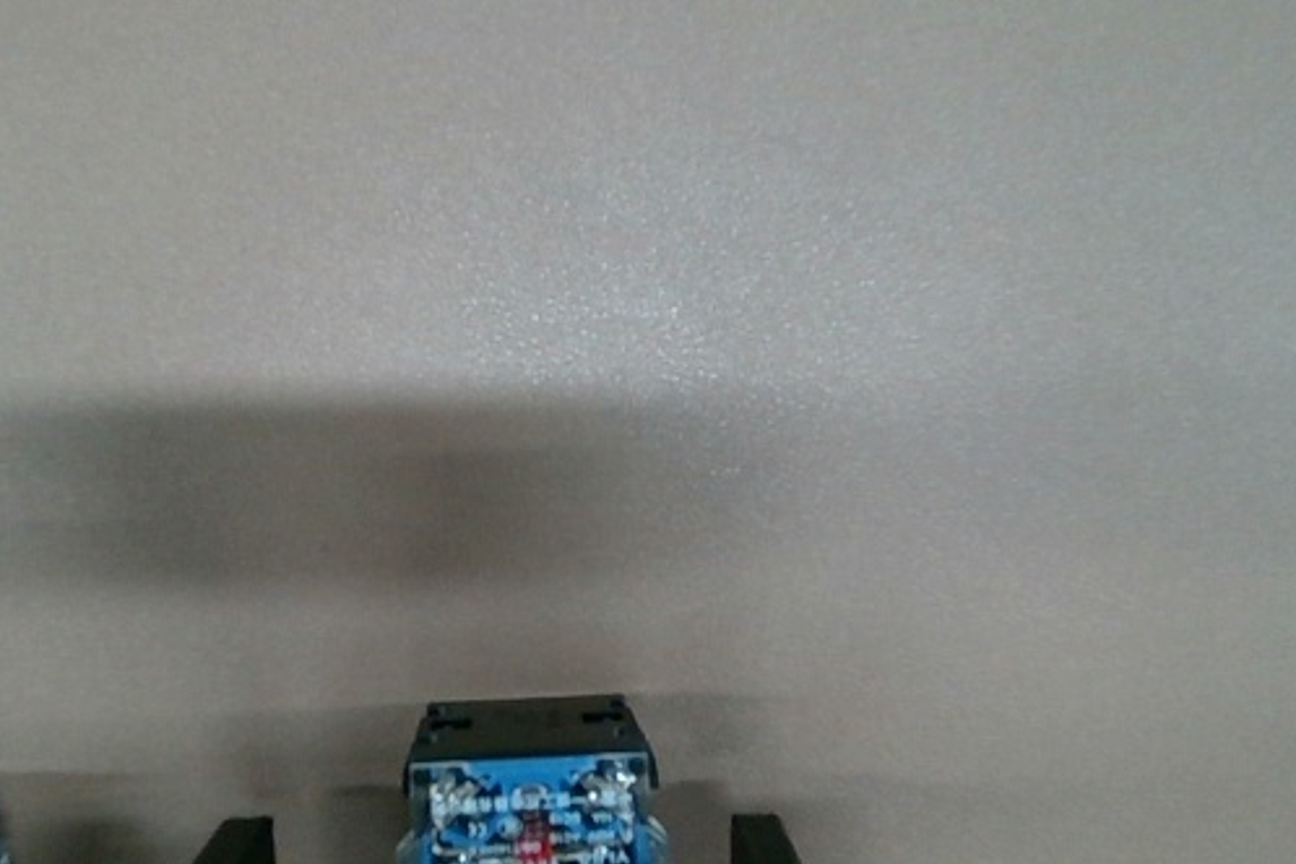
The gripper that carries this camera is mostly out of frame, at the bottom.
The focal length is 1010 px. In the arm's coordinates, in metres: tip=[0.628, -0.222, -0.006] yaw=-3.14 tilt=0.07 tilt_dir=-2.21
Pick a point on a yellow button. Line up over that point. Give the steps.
Yellow button: at (524, 857)
Going straight down, the gripper lands at: (502, 852)
Error right in the image: about 0.004 m
Error up in the image: about 0.011 m
Image right, in the arm's axes = (cos(yaw), sin(yaw)) = (cos(-3.14), sin(-3.14)) = (-1.000, -0.002)
Image up, in the arm's axes = (-sin(yaw), cos(yaw)) = (0.002, -1.000)
Move = error right * image right + error up * image up = 0.004 * (-1.000, -0.002) + 0.011 * (0.002, -1.000) = (-0.004, -0.011) m
Target = tip + move = (0.628, -0.222) + (-0.004, -0.011) = (0.624, -0.233) m
Distance to move = sqrt((-0.004)^2 + (-0.011)^2) = 0.012 m
Already lined up (within 0.02 m)? 0.012 < 0.02, so yes
